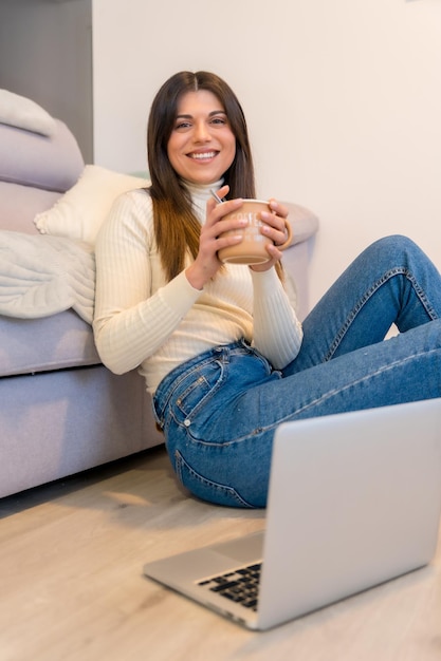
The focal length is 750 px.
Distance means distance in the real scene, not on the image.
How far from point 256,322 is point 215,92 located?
0.44 m

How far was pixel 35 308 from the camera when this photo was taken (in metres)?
1.21

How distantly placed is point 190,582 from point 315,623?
0.55ft

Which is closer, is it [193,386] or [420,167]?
[193,386]

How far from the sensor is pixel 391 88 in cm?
210

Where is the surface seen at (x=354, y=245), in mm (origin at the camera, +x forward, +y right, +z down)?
(2201, 394, -250)

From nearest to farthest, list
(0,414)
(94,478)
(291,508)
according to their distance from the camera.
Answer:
(291,508)
(0,414)
(94,478)

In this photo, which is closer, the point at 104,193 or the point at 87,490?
the point at 87,490

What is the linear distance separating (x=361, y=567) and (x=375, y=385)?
12.5 inches

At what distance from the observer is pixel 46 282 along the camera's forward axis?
4.10 ft

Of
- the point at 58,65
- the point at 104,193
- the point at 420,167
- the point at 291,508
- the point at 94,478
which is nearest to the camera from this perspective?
the point at 291,508

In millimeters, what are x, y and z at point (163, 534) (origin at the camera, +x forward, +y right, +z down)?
(1152, -88, 315)

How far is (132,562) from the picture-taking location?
103cm

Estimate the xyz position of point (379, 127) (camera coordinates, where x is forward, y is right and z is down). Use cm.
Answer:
(213, 45, -58)

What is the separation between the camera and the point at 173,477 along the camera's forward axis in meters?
1.51

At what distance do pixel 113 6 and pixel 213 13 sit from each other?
387 millimetres

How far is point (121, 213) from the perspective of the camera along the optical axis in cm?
132

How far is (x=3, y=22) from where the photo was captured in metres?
3.30

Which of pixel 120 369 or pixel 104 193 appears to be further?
pixel 104 193

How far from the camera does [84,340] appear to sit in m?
1.34

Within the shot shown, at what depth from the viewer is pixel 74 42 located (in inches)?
112

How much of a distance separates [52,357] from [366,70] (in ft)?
4.43

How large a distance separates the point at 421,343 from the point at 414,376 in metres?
0.05
